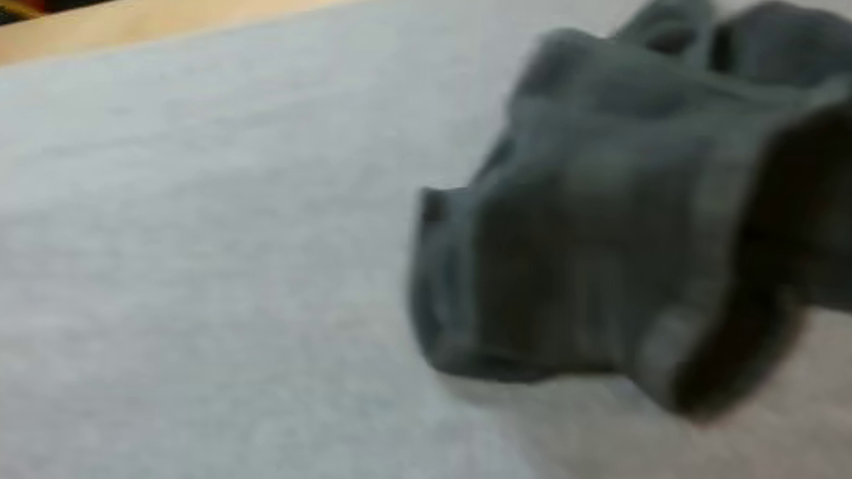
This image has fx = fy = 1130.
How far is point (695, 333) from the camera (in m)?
0.44
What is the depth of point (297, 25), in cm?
70.0
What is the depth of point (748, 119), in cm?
43.2
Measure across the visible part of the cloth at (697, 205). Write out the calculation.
Real size ≈ 16.8 cm
Opposite edges: (665, 406), (728, 21)
Size in pixels = sqrt((728 - 665)^2 + (406 - 21)^2) = 390 px
